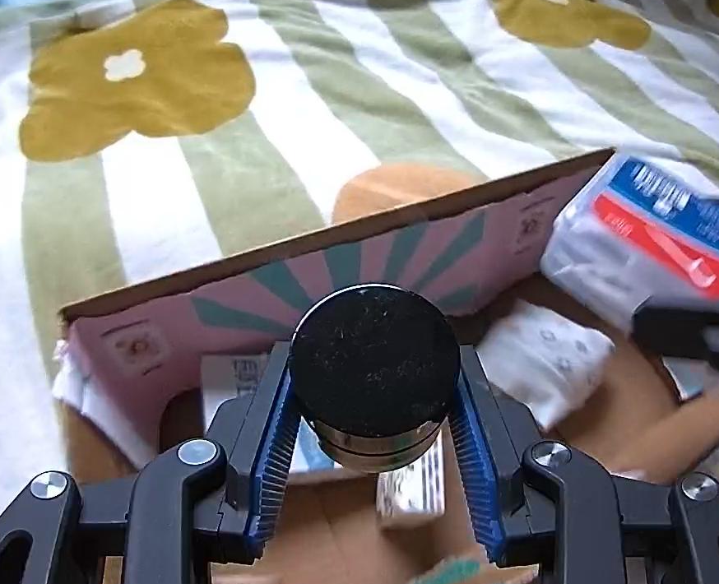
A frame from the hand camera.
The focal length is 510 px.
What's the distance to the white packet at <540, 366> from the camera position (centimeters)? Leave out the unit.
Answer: 25.7
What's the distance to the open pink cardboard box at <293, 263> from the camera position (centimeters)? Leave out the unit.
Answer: 23.3
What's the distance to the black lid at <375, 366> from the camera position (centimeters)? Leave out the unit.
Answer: 9.9
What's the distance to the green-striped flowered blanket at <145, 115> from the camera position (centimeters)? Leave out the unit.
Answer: 40.5
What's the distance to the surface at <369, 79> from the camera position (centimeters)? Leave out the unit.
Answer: 45.7
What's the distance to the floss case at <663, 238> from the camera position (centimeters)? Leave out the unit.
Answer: 12.3
